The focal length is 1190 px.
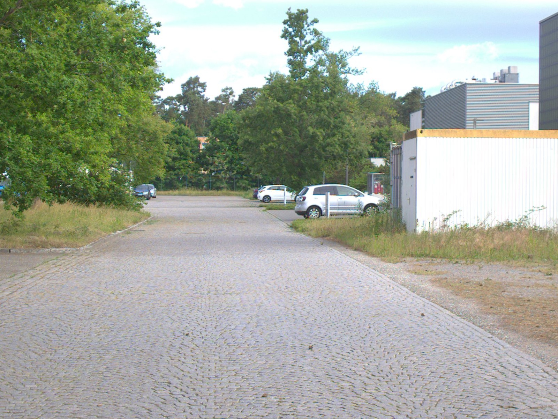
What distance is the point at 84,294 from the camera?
54.6 ft

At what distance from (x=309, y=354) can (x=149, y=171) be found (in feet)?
149

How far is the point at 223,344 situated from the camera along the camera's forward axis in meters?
11.3

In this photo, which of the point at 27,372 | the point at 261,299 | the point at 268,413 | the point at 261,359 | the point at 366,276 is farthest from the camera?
the point at 366,276

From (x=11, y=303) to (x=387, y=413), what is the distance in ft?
28.1

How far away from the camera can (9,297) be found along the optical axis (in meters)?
16.4

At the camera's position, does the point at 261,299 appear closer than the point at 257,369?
No

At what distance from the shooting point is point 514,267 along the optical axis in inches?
853

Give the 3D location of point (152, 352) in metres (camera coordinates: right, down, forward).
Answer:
(-1.15, 1.29, 10.89)

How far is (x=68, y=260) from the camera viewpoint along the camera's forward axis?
24708 mm

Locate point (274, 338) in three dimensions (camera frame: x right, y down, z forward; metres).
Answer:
(-0.05, 1.26, 11.77)

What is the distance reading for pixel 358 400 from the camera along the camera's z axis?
853cm

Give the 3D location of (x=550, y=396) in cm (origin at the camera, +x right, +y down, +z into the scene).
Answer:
(202, 138, 891)

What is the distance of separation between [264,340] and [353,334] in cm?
102

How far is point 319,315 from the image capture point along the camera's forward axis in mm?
13868

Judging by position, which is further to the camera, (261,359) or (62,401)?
(261,359)

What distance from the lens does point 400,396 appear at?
28.6ft

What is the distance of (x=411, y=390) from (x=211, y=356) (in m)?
2.42

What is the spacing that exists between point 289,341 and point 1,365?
114 inches

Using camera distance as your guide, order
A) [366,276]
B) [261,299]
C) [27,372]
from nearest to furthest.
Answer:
1. [27,372]
2. [261,299]
3. [366,276]

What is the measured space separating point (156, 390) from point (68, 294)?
7.95 metres

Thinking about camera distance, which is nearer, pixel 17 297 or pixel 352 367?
pixel 352 367

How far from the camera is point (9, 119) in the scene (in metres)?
26.2
